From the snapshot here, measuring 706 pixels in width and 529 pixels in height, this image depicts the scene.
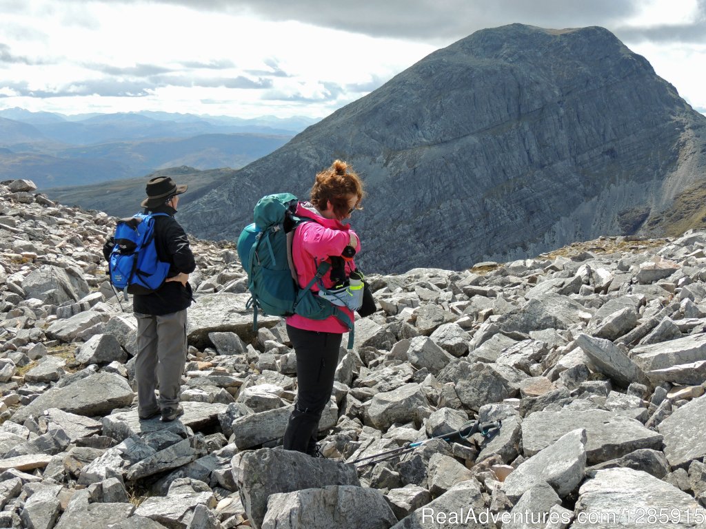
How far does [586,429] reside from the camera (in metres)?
6.14

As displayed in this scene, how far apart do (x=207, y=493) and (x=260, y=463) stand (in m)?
1.07

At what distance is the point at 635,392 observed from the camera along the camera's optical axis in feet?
24.4

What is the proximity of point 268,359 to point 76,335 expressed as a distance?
4848 millimetres

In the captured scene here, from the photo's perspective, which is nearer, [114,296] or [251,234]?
[251,234]

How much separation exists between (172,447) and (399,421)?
9.42 ft

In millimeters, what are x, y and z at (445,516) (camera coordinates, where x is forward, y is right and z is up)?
(5180, 798, -2191)

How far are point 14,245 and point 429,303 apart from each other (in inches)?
572

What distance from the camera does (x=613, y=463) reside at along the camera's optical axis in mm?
5480

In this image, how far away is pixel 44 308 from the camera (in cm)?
1459

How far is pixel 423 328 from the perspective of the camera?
40.1 feet

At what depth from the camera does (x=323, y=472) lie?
580 centimetres

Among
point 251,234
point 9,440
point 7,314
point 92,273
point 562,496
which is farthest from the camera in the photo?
point 92,273

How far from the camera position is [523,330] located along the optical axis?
37.5ft

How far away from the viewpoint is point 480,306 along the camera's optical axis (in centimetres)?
1382

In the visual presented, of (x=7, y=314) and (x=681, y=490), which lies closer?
(x=681, y=490)

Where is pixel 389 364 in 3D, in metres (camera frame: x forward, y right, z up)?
(10.27, 0.63, -1.71)

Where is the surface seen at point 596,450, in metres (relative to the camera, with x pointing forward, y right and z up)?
(5.79, 2.36, -1.81)

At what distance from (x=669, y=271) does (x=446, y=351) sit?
24.9 feet

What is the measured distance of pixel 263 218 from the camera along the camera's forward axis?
583cm

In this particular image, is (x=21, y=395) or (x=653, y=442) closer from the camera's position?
(x=653, y=442)

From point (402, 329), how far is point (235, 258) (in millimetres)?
16729

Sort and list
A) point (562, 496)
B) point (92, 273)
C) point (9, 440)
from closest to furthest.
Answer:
point (562, 496) < point (9, 440) < point (92, 273)
